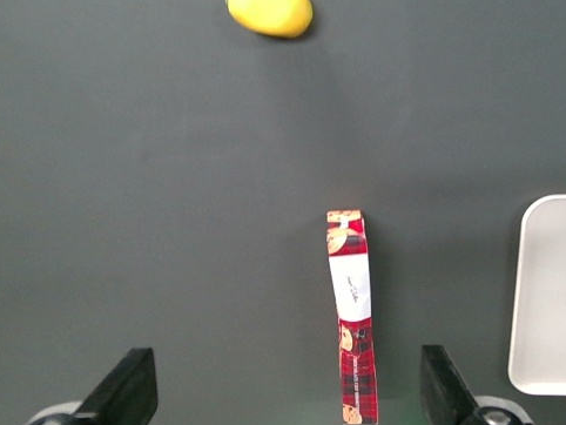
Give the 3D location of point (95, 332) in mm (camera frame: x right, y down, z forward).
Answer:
(-251, 162, 636)

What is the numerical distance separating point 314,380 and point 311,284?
0.145m

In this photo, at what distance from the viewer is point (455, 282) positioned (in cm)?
55.1

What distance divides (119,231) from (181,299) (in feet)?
0.384

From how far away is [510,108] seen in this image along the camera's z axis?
1.547ft

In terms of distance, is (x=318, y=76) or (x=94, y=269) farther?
(x=94, y=269)

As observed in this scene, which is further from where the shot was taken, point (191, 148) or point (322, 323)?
point (322, 323)

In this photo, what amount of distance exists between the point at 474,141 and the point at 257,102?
246mm

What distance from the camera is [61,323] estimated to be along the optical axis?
0.638 m

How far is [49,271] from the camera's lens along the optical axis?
2.015ft

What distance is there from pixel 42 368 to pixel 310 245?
0.422 m

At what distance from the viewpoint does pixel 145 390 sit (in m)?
0.147

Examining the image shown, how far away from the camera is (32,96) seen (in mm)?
541

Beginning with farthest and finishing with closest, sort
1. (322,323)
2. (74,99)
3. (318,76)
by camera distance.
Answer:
(322,323) > (74,99) > (318,76)

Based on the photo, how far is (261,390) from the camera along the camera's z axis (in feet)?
2.086

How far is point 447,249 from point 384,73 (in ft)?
0.729

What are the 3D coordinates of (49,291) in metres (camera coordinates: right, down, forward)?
(-0.305, 0.104, 0.624)

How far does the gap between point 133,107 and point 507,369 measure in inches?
22.35

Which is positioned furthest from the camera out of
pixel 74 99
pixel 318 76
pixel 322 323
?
pixel 322 323

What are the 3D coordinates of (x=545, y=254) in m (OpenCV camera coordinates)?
(0.312, 0.050, 0.519)

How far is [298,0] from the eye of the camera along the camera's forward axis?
441 millimetres

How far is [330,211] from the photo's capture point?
0.523 metres

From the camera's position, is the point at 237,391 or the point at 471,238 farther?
the point at 237,391
